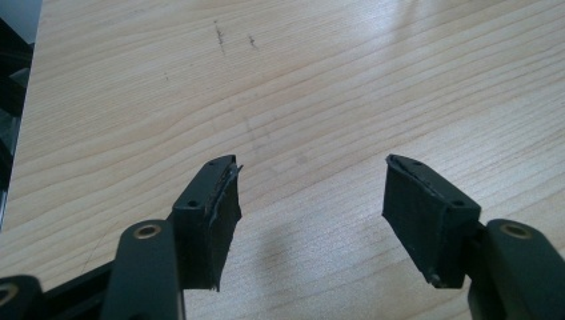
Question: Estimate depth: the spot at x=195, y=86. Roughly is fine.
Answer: 7 in

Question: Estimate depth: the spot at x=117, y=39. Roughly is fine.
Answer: 9 in

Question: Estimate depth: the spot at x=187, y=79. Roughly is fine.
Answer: 8 in

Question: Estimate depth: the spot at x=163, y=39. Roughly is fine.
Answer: 9 in

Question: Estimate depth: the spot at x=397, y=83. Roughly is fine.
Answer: 6 in

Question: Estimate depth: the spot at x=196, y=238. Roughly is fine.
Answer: 3 in

